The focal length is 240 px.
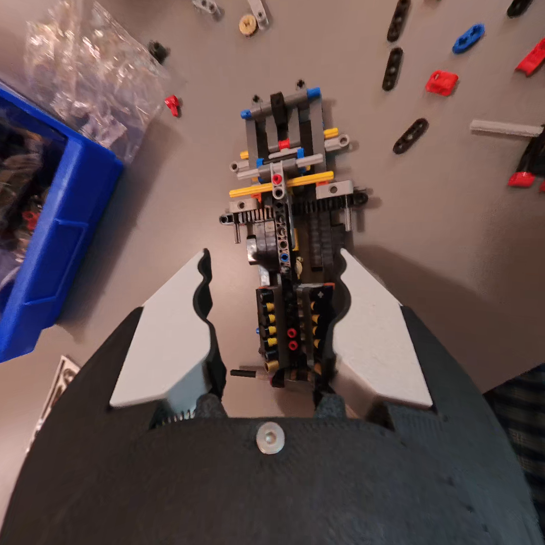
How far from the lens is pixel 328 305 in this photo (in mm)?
150

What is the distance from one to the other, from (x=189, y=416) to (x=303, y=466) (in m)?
0.039

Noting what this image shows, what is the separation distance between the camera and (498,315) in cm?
14.8

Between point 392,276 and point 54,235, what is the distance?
0.251 meters

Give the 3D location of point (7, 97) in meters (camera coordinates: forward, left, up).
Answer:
(0.132, 0.148, 0.097)

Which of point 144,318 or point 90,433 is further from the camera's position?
point 144,318

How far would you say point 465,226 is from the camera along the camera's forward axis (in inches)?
5.90

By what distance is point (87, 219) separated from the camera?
194 mm

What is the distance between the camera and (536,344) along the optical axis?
144mm

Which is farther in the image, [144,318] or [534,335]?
[534,335]

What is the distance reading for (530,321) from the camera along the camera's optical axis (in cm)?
14.4

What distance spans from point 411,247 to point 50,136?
0.274 m

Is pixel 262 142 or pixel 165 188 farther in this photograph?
pixel 165 188

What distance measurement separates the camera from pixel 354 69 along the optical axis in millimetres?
161

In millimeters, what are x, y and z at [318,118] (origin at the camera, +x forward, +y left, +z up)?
(158, -31, 103)

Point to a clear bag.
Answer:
(92, 69)

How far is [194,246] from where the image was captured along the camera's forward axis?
0.202m

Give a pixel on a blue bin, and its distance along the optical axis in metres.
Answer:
(61, 236), 0.184 metres

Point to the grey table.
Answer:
(432,266)

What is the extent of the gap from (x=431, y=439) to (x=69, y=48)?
0.354m
